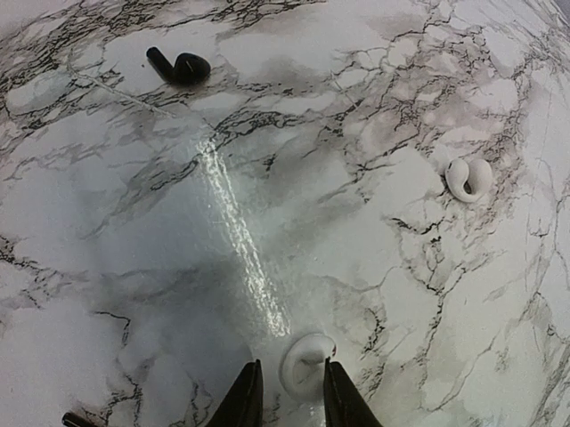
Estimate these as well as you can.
Pixel (x=205, y=317) is at a depth of 10.4 cm.
Measured from the camera, pixel (x=365, y=78) is 13.9 cm away.
The distance from the camera to pixel (x=282, y=289) is 11.2 cm.
The camera sees pixel (x=258, y=360) at a depth of 10.5 cm.
From where the picture was taken, pixel (x=184, y=310) is about 10.3 cm away.
